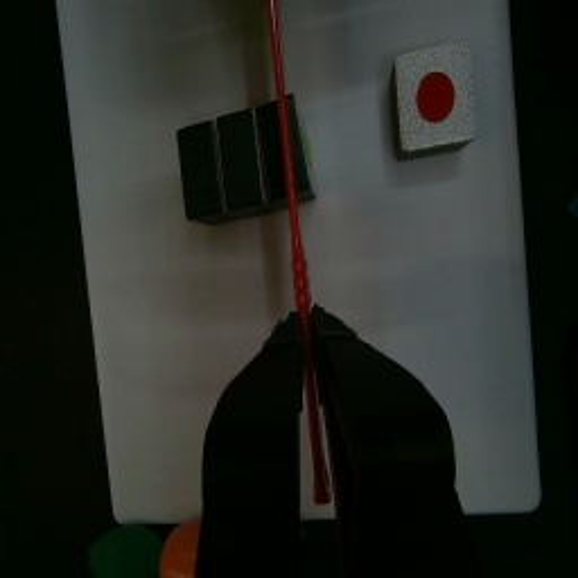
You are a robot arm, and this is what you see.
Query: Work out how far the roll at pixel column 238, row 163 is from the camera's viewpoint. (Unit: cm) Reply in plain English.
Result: The estimated depth of the roll at pixel column 238, row 163 from the camera is 17.2 cm.
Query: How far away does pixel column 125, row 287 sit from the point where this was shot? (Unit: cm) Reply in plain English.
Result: Pixel column 125, row 287 lies at roughly 23.4 cm from the camera.
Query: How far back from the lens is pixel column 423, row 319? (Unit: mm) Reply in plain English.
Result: The estimated depth of pixel column 423, row 319 from the camera is 205 mm.
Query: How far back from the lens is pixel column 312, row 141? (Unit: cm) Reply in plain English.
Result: In this image, the depth of pixel column 312, row 141 is roughly 21.0 cm.
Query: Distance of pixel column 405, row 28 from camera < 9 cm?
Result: Nope.
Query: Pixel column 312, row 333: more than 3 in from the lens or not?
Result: Yep.
